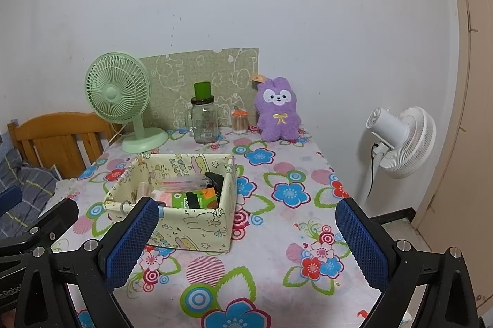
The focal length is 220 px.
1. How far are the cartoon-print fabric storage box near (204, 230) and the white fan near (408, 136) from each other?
Close to 72.7 centimeters.
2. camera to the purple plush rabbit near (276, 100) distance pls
It's 66.5 centimeters away.
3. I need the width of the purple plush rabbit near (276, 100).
It measures about 11.9 centimeters.
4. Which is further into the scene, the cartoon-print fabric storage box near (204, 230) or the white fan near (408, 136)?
That would be the white fan.
